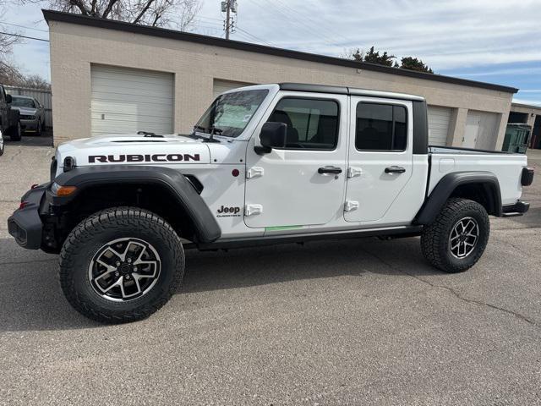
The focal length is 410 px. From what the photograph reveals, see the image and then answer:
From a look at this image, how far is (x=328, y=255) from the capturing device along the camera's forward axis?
510 cm

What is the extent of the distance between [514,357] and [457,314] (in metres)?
0.67

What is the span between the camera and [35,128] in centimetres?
1652

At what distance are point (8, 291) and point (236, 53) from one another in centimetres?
1191

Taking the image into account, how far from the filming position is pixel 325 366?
2756mm

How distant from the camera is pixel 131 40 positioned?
1239 cm

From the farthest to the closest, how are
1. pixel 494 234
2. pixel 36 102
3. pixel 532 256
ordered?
pixel 36 102, pixel 494 234, pixel 532 256

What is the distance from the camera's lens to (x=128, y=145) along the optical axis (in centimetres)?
326

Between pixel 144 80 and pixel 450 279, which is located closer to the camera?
pixel 450 279

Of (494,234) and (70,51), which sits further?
(70,51)

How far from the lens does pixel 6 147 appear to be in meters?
12.4

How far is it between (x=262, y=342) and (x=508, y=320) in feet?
7.34

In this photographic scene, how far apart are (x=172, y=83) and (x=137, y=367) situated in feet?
39.8

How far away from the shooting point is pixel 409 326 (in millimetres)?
3367

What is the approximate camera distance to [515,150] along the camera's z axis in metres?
22.8

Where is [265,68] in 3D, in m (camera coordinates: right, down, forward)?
(-0.16, -4.75, 14.41)

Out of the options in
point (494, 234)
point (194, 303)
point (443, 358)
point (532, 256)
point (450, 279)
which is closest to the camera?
point (443, 358)

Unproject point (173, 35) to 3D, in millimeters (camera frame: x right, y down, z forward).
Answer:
(-3076, -5306, 12906)

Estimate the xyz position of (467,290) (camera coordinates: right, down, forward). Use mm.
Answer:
(2041, 905, 4199)

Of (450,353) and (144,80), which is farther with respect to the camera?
(144,80)

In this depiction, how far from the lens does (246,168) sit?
350 cm

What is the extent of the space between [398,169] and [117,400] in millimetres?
3220

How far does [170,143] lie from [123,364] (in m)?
1.74
